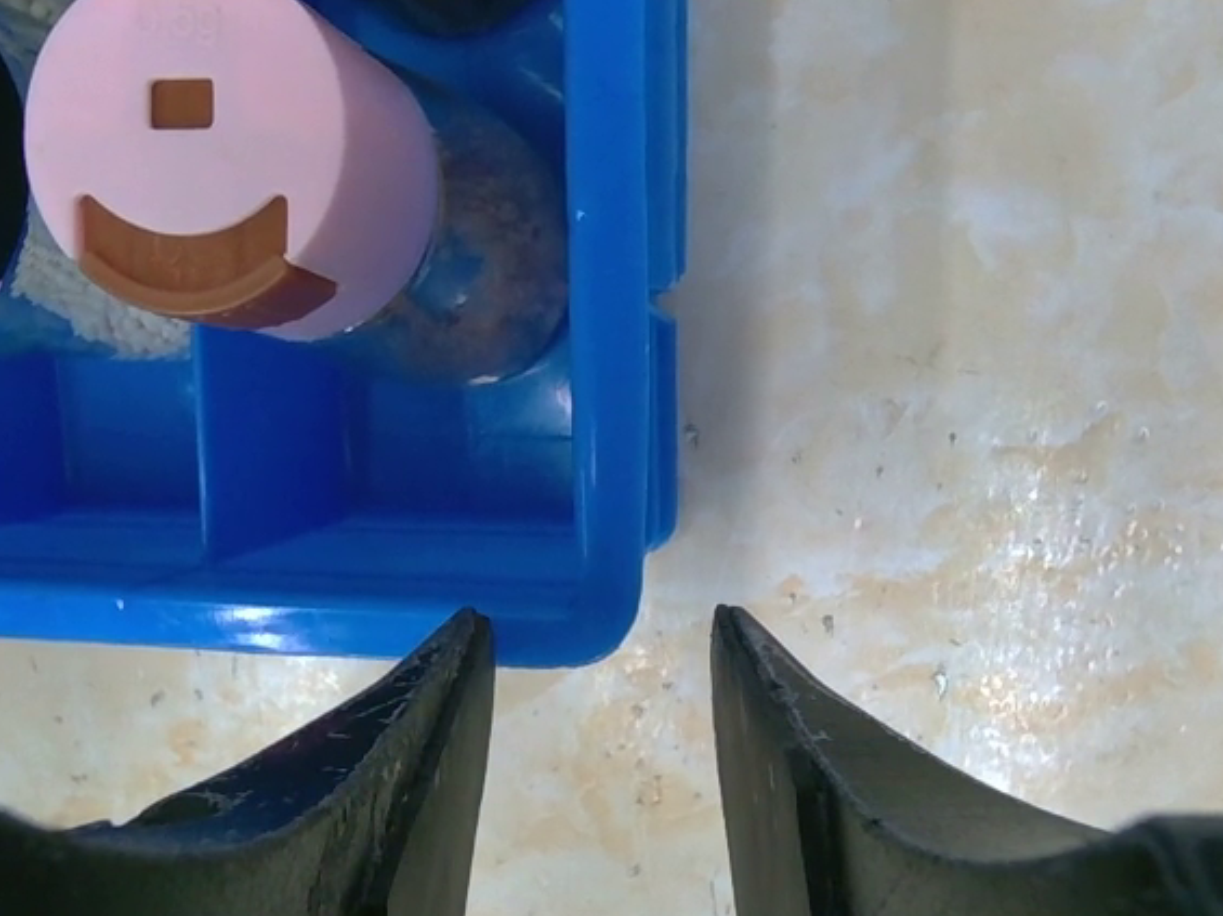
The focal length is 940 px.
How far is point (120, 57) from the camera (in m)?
0.121
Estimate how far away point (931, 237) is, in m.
0.212
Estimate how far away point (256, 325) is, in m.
0.133
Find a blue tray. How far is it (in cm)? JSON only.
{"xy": [234, 501], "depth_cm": 19.1}
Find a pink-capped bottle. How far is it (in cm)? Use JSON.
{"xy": [286, 198], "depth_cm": 12.1}
